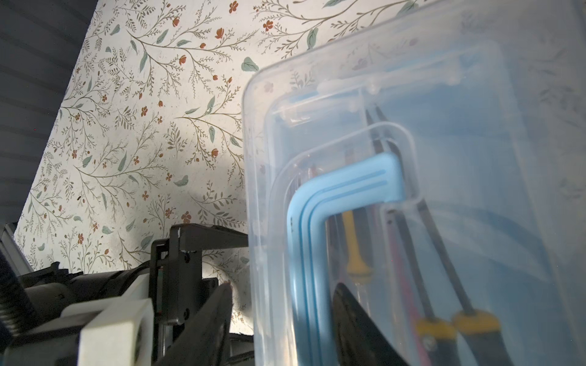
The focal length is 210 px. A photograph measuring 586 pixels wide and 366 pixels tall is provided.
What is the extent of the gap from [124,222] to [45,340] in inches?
11.65

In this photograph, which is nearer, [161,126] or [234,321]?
[234,321]

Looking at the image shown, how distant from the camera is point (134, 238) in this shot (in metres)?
0.32

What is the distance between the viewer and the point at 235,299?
242mm

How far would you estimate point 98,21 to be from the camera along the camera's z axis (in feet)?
1.45

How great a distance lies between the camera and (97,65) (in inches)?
16.67

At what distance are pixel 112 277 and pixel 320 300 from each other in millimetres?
199

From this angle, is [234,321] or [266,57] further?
[266,57]

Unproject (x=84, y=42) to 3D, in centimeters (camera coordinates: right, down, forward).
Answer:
(-44.1, -28.5, 45.6)

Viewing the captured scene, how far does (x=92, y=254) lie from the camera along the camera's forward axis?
1.165 ft

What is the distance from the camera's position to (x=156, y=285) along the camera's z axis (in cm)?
15.9

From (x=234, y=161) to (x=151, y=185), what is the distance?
0.15m

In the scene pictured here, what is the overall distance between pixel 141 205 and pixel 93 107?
9.79 inches

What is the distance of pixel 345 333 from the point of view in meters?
0.08

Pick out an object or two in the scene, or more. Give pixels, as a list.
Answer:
- folded blue arched handle [304, 253]

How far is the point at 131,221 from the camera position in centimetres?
32.7

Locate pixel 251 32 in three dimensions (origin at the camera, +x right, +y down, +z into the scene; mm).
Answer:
(-42, -188, 281)

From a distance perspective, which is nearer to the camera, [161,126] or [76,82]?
[161,126]
